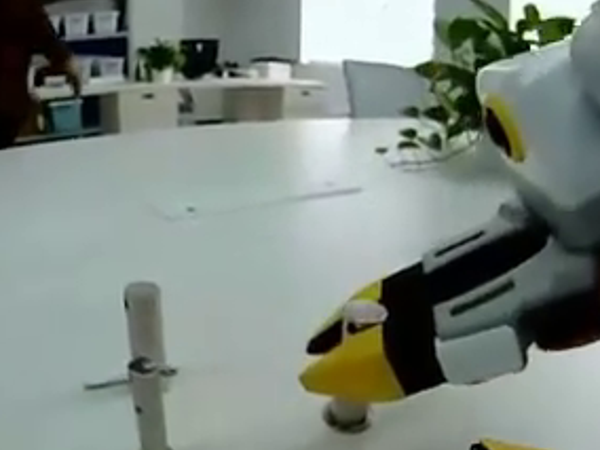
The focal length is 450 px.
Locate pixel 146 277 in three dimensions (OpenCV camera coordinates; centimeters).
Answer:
(-12.9, 4.5, 36.2)

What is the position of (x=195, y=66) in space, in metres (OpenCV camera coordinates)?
(-0.825, -1.339, 3.517)

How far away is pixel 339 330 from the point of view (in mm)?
204

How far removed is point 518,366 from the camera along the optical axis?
139 millimetres

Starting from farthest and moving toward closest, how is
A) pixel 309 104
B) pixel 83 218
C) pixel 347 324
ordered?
pixel 309 104 → pixel 83 218 → pixel 347 324

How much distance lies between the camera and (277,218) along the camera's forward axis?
1.695ft

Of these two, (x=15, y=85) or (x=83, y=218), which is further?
(x=15, y=85)

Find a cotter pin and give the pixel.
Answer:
(127,379)

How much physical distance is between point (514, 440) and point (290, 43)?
15.741 ft

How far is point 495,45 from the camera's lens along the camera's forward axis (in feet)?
2.664

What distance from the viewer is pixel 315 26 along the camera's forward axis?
4122mm

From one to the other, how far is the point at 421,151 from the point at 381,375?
894mm

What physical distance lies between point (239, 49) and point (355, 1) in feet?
7.180

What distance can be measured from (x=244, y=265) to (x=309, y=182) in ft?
0.973

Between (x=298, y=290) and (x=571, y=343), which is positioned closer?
(x=571, y=343)

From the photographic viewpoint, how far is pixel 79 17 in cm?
417.5

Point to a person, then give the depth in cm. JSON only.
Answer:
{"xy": [7, 45], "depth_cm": 130.6}

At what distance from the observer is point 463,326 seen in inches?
5.84

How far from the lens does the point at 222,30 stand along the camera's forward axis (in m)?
5.420
